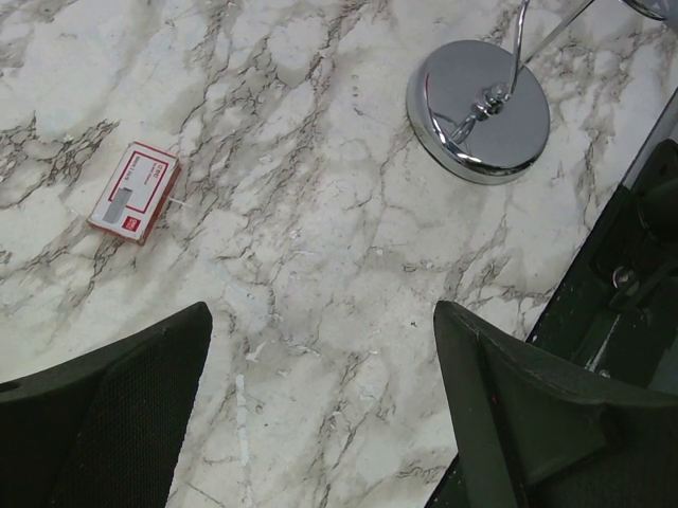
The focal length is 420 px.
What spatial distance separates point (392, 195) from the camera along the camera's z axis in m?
0.366

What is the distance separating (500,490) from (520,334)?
30.3 centimetres

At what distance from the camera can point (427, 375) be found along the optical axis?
339mm

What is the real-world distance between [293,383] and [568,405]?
0.267 metres

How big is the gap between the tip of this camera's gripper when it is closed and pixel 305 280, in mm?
183

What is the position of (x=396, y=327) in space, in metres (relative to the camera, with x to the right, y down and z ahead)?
(0.044, 0.056, 0.341)

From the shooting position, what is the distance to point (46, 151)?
0.304 m

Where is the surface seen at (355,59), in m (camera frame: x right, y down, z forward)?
(0.012, -0.188, 0.388)

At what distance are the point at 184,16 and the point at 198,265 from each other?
0.220 m

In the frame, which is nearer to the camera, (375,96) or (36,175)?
(36,175)

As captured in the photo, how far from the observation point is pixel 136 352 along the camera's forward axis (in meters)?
0.095

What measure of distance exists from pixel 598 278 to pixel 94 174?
450mm

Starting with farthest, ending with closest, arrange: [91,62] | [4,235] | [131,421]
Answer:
1. [91,62]
2. [4,235]
3. [131,421]

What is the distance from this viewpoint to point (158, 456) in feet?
0.344

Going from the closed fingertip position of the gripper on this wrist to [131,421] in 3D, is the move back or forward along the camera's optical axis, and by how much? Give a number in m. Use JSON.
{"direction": "back", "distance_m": 0.058}

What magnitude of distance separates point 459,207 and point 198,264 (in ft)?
0.759

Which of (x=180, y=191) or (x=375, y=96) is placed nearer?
(x=180, y=191)

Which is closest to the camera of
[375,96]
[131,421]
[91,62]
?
[131,421]

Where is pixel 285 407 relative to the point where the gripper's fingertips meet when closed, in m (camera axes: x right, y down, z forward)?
(-0.035, 0.091, 0.157)

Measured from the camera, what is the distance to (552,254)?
0.395 m

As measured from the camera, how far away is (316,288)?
332 millimetres

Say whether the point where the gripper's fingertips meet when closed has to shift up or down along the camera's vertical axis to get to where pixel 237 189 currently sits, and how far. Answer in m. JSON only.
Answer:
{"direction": "up", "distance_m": 0.074}

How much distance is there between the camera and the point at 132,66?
33.5cm

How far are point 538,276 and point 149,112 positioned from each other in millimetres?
367

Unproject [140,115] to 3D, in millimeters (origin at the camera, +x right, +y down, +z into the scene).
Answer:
(-161, -114, 327)

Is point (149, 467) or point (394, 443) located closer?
point (149, 467)

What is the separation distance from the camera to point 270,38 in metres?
0.371
